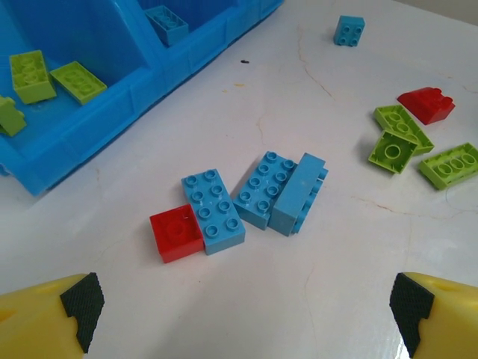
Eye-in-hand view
- What does the small blue brick at pixel <349, 31> measure across? Tell me briefly.
- The small blue brick at pixel <349, 31>: about 35 mm.
- Jaw opening for the red brick at pixel <176, 233>? Tell me briefly.
- 31 mm
- What depth would a depth sensor at the camera report for the red brick at pixel <176, 233>? Answer in a sentence.
- It's 210 mm away.
